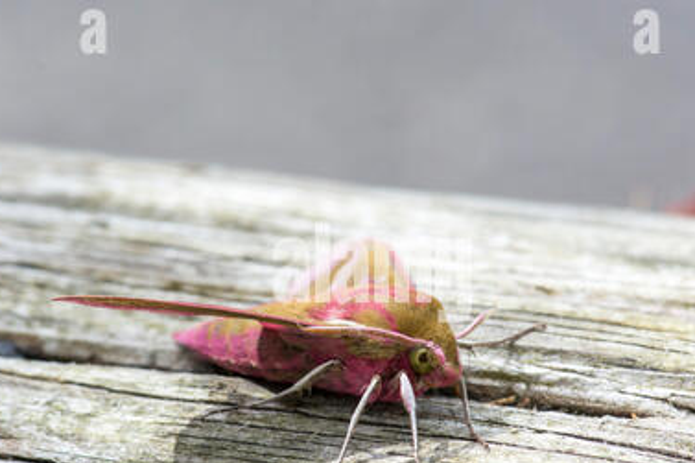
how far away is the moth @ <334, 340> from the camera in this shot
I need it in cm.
Approx. 9.0 centimeters
